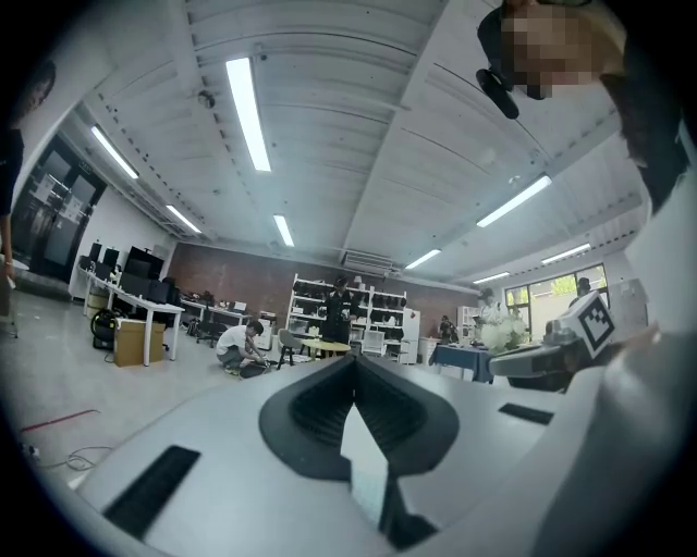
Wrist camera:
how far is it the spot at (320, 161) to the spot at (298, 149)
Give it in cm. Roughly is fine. Approximately 31 cm
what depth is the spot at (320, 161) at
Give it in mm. Approximately 1850 mm
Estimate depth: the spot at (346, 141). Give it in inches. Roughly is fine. Approximately 61 in
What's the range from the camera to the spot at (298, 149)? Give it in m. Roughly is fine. Approximately 1.67 m
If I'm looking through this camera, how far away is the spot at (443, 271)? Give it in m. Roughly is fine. Approximately 4.80 m
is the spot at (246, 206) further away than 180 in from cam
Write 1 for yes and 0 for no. 0
